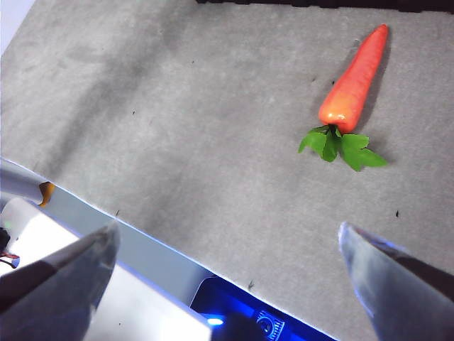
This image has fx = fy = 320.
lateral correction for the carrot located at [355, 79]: Right: 128 mm
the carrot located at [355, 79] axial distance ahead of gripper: 231 mm
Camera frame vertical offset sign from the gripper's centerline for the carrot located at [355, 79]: Up
